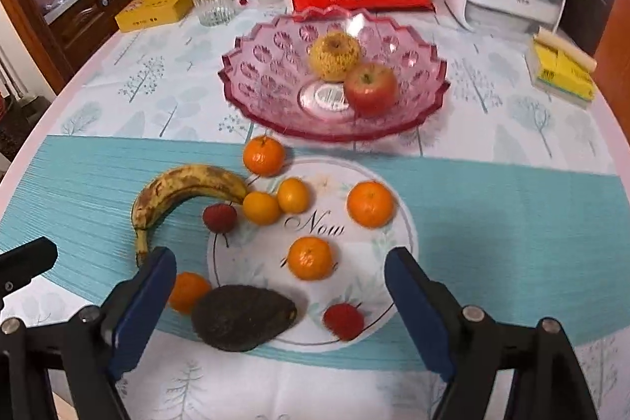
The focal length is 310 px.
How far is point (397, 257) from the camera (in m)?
0.11
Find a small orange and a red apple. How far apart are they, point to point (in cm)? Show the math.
Small orange: pixel (369, 202), depth ≈ 26.8 cm
Red apple: pixel (369, 87), depth ≈ 32.1 cm
Offset across the image ≈ 12.1 cm
Depth offset = 32.1 − 26.8 = 5.3 cm
Total distance = √(offset across the image² + depth offset²) = √(12.1² + 5.3²) = 13.2 cm
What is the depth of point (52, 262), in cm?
12.4
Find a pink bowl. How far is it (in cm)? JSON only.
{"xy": [266, 75], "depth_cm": 40.3}
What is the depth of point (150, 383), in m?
0.21
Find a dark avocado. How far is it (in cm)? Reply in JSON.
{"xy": [233, 317], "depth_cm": 20.6}
